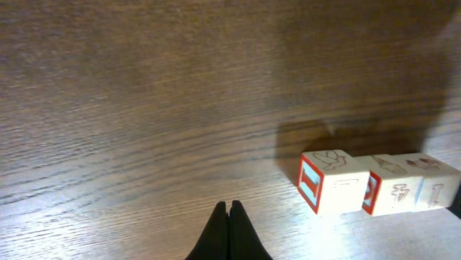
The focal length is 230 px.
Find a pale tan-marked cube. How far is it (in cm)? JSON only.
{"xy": [439, 184], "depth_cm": 15.2}
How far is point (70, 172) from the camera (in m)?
0.137
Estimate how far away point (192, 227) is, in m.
0.167
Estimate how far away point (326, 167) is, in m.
0.141
